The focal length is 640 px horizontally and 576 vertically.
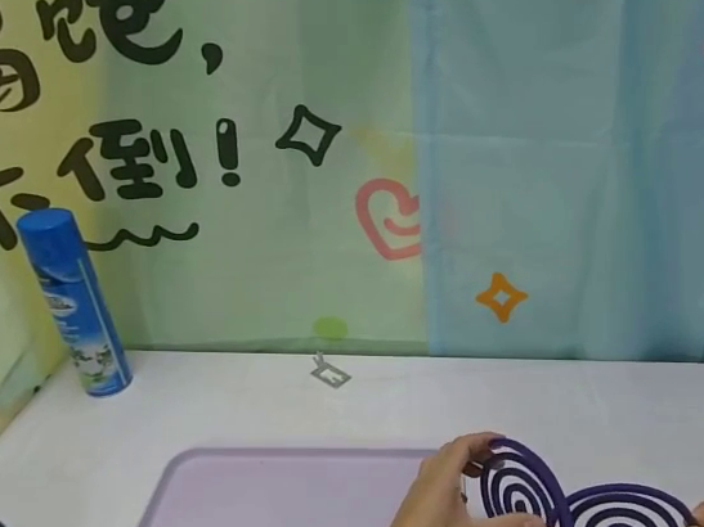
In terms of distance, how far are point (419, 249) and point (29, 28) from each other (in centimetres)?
44.2

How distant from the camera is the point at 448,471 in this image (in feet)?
1.595

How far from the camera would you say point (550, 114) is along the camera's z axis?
1.994 ft

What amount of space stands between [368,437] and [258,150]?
1.190 ft

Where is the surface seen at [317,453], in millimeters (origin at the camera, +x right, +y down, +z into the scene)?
(-34, 219, 682)

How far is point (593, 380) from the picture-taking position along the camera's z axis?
72.9 centimetres

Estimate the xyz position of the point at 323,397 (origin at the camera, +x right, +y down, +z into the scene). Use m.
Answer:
(-0.031, 0.172, 0.755)

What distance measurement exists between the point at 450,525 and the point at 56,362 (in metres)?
0.562

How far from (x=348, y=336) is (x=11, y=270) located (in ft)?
1.238

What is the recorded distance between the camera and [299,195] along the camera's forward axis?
2.424 feet

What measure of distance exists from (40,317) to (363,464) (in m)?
0.407

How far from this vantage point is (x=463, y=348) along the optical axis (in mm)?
816

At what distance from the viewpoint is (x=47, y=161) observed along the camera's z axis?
68.7 cm

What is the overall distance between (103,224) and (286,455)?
357 mm

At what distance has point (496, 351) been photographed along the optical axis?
0.810 metres

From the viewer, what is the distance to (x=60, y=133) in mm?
678

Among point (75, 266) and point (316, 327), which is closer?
point (75, 266)

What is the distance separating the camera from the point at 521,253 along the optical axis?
28.31 inches

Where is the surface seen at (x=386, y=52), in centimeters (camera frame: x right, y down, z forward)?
(3.4, -23.1, 61.8)
